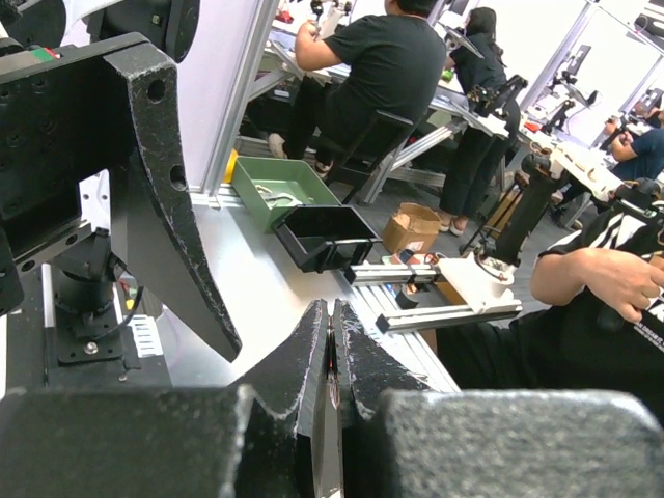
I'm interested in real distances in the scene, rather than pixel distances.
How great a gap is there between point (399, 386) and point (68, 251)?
551mm

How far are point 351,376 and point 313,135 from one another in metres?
2.262

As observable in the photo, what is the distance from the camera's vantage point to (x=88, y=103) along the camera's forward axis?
0.146m

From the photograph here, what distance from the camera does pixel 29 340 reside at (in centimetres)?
52.4

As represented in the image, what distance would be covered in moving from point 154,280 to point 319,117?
74.23 inches

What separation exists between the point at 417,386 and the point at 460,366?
102.9 cm

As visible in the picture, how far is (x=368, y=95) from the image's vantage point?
1766mm

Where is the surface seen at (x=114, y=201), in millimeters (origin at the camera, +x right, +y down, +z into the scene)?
(-86, -19, 179)

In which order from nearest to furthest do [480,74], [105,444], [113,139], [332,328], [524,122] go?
1. [105,444]
2. [332,328]
3. [113,139]
4. [480,74]
5. [524,122]

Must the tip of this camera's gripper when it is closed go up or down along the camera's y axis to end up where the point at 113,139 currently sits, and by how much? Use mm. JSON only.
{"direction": "up", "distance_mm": 58}

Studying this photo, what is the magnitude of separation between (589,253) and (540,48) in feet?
10.091

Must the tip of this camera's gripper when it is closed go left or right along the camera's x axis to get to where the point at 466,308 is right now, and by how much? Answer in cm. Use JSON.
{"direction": "right", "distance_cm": 28.0}

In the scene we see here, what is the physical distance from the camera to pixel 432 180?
353.8 cm

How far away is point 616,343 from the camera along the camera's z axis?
823 mm

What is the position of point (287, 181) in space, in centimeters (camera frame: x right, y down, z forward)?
(-10.5, -16.2, 107.8)

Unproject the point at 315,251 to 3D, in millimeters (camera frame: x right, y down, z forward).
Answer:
(-28, 5, 808)

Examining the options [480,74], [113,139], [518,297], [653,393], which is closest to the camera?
[113,139]

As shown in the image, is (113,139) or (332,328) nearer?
(332,328)

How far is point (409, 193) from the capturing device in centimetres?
339.4

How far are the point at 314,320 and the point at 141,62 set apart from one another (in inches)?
3.92

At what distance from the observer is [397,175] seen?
3.363 meters

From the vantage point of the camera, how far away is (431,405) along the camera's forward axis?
0.106 feet

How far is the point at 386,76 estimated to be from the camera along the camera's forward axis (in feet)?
5.616

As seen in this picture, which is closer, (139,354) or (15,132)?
(15,132)

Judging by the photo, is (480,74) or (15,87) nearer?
(15,87)

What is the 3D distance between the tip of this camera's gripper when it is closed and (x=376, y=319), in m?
0.674

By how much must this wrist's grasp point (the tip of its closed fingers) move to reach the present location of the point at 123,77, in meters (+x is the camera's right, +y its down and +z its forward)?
(-0.064, -0.072, -0.012)
